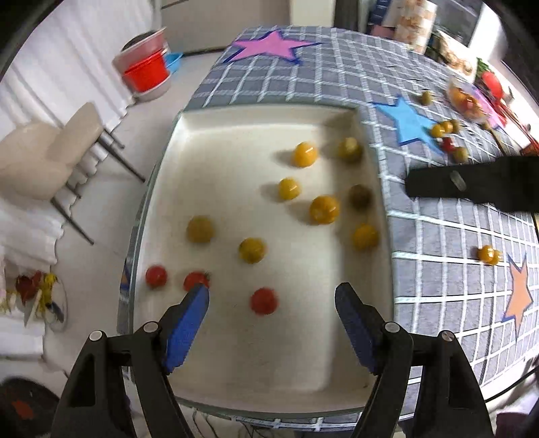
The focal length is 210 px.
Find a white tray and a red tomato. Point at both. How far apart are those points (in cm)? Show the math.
White tray: pixel (290, 361), depth ≈ 14.6 cm
Red tomato: pixel (264, 302), depth ≈ 14.7 cm
Offset in the image plane ≈ 5.9 cm
Depth offset = 14.7 − 14.6 = 0.1 cm
Total distance = √(offset in the image plane² + depth offset²) = √(5.9² + 0.1²) = 5.9 cm
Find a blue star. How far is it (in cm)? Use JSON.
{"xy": [414, 126], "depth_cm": 22.3}
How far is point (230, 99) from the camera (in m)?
0.251
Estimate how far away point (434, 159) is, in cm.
20.4
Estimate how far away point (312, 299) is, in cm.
16.2
